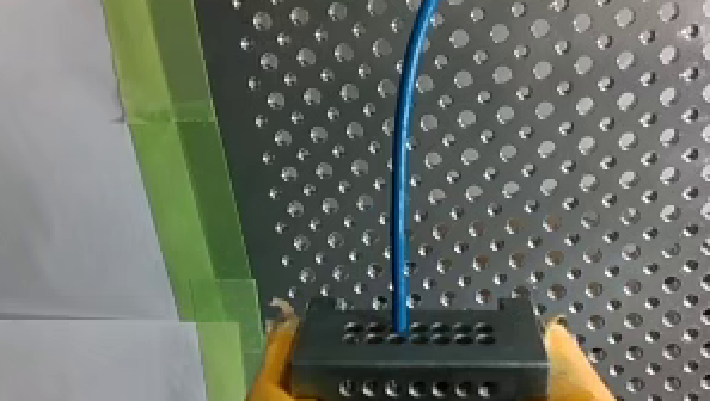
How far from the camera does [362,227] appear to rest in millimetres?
400

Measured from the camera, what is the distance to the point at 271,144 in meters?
0.40

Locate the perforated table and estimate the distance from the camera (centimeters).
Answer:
[687,184], 36.1 centimeters

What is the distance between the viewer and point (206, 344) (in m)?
0.44

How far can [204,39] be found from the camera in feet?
1.28

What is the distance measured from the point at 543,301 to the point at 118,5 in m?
0.28

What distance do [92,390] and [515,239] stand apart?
28.8 cm

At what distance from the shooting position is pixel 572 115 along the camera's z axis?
1.191 ft

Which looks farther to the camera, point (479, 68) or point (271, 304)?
point (271, 304)

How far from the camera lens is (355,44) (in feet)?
1.23

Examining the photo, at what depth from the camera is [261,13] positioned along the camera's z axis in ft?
1.25

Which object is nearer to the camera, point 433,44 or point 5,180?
point 433,44

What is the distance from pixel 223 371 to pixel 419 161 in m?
0.18

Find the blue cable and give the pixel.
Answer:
(402,170)

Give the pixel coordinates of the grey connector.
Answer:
(419, 347)

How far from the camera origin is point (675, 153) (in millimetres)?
358

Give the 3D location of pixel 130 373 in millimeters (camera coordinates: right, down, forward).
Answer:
(-141, 109, 459)

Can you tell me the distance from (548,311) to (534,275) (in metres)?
0.02

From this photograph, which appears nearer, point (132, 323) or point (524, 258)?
point (524, 258)

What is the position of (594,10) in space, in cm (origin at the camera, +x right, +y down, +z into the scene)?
(11.6, -9.2, 34.9)
